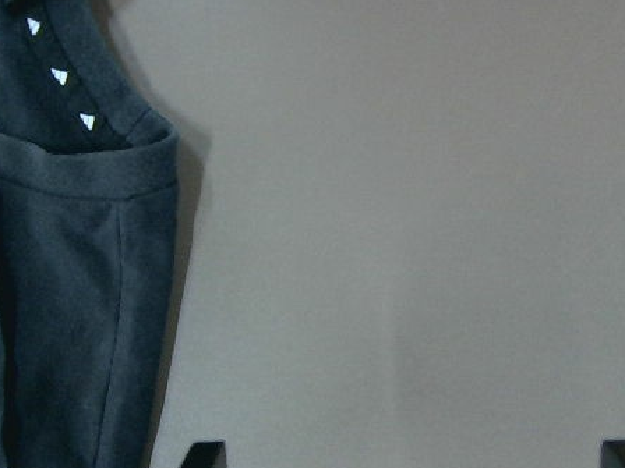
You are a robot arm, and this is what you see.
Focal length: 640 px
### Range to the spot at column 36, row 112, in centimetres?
The camera is 25.0 cm from the spot at column 36, row 112.

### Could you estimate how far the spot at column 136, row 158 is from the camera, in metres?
About 0.227 m.

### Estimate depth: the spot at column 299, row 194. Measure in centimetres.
Approximately 23.1 cm.

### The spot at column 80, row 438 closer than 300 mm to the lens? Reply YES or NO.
YES

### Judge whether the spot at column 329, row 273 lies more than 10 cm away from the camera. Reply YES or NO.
YES

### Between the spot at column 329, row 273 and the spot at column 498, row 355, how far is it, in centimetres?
They're about 6.3 cm apart.

